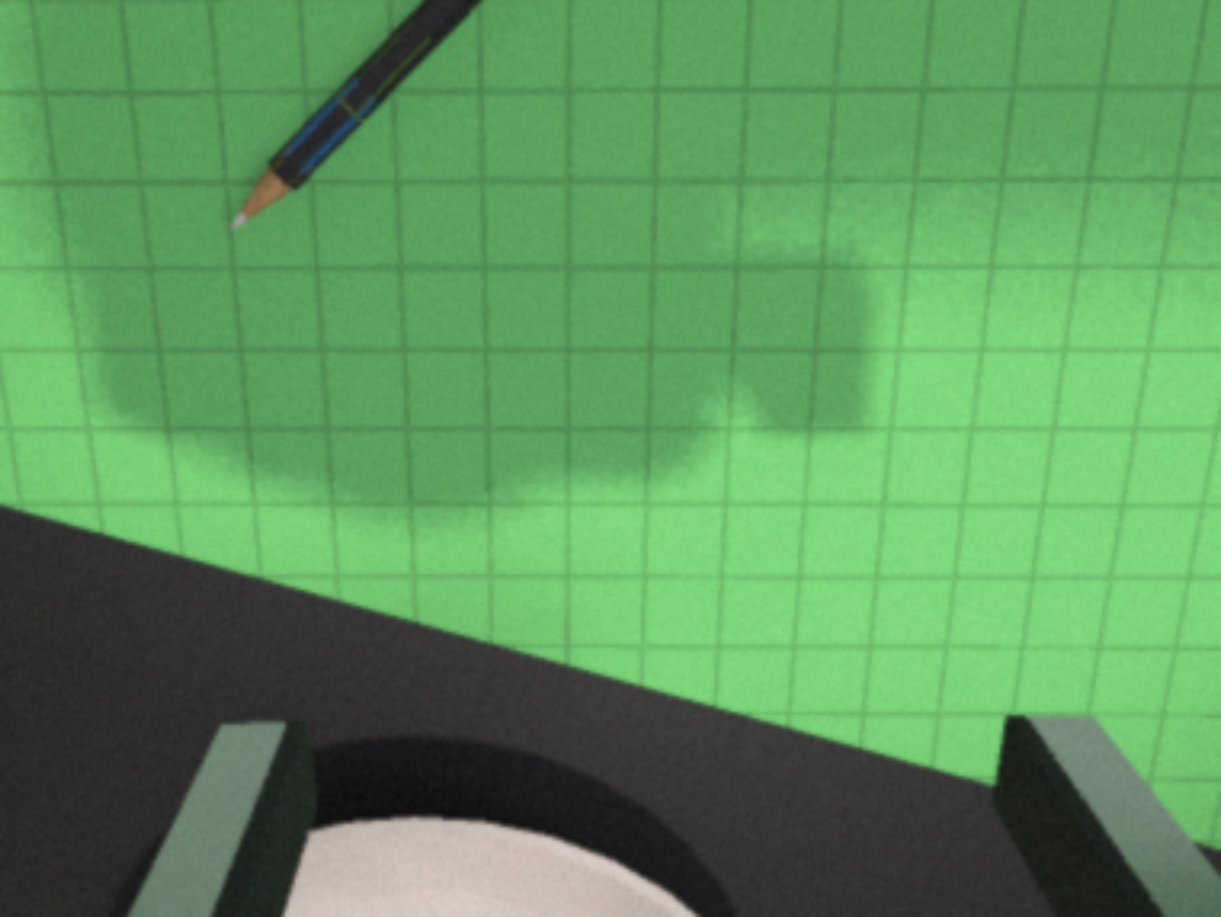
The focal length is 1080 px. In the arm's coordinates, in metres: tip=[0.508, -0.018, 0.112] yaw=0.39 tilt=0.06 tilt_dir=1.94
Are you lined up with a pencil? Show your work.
Pencil: at (443, 11)
Where the gripper would land: (613, 487)
Error right in the picture ≈ -0.029 m
Error up in the picture ≈ 0.090 m
Picture right, in the arm's axes = (cos(yaw), sin(yaw)) = (cos(0.39), sin(0.39)) = (0.925, 0.380)
Picture up, in the arm's axes = (-sin(yaw), cos(yaw)) = (-0.380, 0.925)
Move = error right × picture right + error up × picture up = -0.029 × (0.925, 0.380) + 0.090 × (-0.380, 0.925) = (-0.061, 0.072) m
Target = tip + move = (0.508, -0.018) + (-0.061, 0.072) = (0.447, 0.054) m
Distance to move = √((-0.061)² + 0.072²) = 0.094 m
Lined up (within 0.02 m)? 0.094 ≥ 0.02, so no
